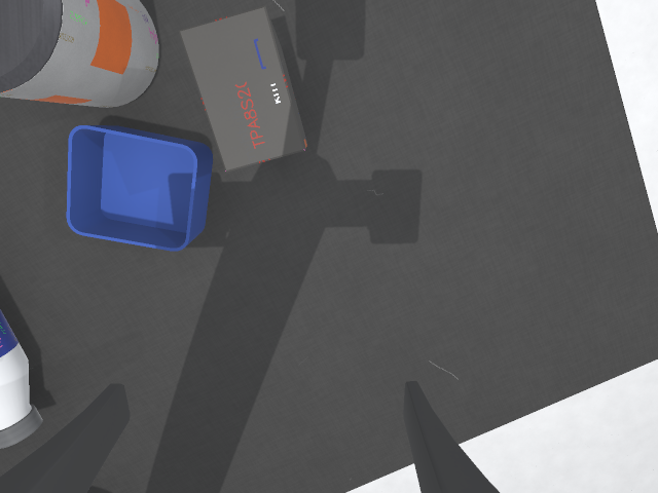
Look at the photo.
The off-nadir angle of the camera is 16 deg.
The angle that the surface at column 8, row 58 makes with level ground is 0 deg.
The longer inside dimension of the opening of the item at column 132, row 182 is 7 centimetres.
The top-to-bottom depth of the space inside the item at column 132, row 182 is 4 centimetres.
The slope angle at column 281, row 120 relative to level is 0 deg.
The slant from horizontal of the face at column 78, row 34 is 90 deg.
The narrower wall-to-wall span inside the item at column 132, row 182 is 6 centimetres.
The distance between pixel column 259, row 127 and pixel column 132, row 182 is 14 centimetres.
